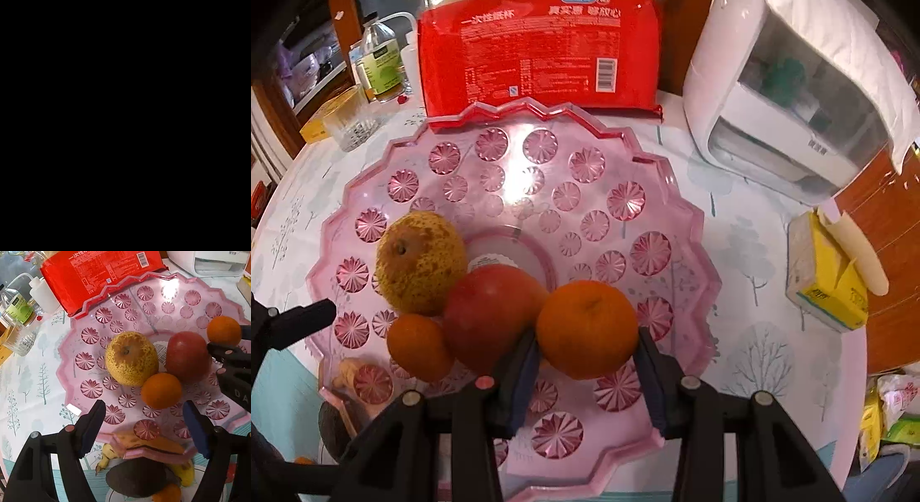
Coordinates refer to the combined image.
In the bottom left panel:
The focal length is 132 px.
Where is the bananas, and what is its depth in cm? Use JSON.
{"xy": [183, 474], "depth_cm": 12.0}
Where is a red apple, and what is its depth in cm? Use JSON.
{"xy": [187, 355], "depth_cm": 14.0}
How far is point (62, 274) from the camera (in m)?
0.180
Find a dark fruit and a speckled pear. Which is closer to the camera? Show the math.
Dark fruit: pixel (139, 478), depth ≈ 10.6 cm
Speckled pear: pixel (131, 358), depth ≈ 14.5 cm
Comparison: 10.6 < 14.5
Answer: dark fruit
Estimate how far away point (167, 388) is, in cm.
13.8
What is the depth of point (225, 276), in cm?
28.1
